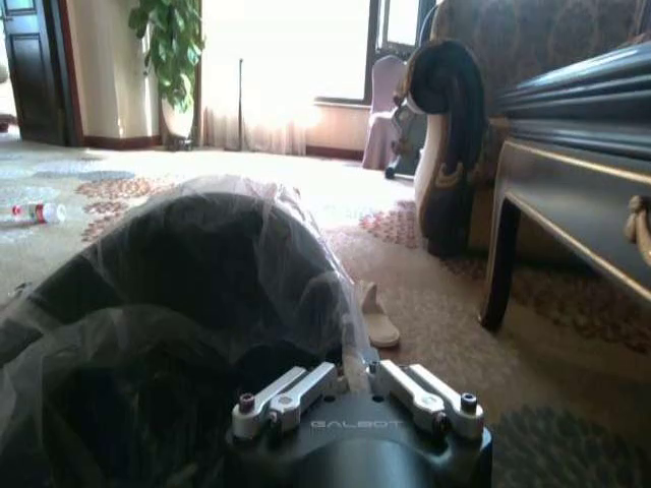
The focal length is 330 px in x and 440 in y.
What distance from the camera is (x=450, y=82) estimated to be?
128.6 cm

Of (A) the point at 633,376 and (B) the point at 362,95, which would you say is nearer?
(A) the point at 633,376

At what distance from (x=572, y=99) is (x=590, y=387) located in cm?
51.8

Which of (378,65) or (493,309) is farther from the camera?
(378,65)

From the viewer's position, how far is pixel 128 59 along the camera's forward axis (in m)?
3.426

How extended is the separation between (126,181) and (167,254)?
94.75 inches

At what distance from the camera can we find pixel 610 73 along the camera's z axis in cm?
43.7

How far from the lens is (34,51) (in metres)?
3.260

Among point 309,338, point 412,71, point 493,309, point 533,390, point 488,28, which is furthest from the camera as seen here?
point 488,28

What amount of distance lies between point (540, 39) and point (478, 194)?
33.28 inches

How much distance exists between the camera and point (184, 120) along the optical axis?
350.9 cm

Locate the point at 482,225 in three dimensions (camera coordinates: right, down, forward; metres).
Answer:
(0.636, -0.077, 1.359)

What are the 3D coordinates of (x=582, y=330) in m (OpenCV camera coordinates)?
(0.758, 0.181, 0.981)

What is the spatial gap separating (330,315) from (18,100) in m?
4.743

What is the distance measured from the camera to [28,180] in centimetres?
208.5

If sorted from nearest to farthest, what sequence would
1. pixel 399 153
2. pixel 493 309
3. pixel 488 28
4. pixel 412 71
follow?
pixel 493 309, pixel 412 71, pixel 488 28, pixel 399 153

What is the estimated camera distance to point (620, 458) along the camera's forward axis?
608 millimetres

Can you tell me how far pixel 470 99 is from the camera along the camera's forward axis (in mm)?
1276

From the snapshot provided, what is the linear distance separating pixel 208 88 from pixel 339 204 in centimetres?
280.6

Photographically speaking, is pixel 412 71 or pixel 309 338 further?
pixel 412 71

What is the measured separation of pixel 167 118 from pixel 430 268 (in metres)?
3.201

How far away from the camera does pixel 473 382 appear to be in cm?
75.6

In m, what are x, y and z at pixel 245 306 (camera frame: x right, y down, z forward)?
(-0.052, 0.027, 0.208)
